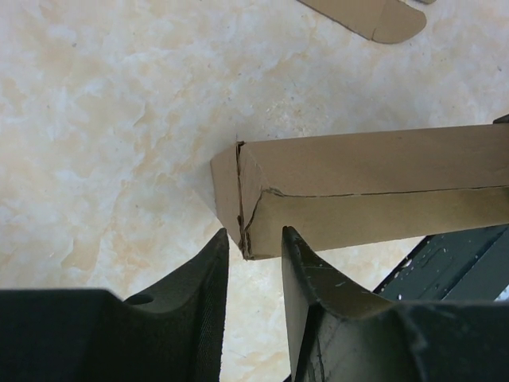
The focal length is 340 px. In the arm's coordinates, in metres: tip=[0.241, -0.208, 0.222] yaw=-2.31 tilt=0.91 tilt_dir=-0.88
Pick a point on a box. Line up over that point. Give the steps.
Box: pixel (367, 187)
Spot straight below the gripper: (249, 231)
Gap right in the picture: about 0.049 m
Gap up in the picture: about 0.022 m
Picture right, in the arm's axes = (cos(yaw), sin(yaw)) = (cos(-2.31), sin(-2.31)) = (-0.674, -0.739)
Picture up, in the arm's axes = (-sin(yaw), cos(yaw)) = (0.739, -0.674)
Move = gap right * picture right + gap up * picture up = 0.049 * (-0.674, -0.739) + 0.022 * (0.739, -0.674) = (-0.017, -0.051) m
Target = tip + move = (0.241, -0.208) + (-0.017, -0.051) = (0.224, -0.259) m
Length of the move = sqrt((-0.017)^2 + (-0.051)^2) = 0.054 m
Lined up before moving (within 0.02 m)? 0.054 >= 0.02, so no
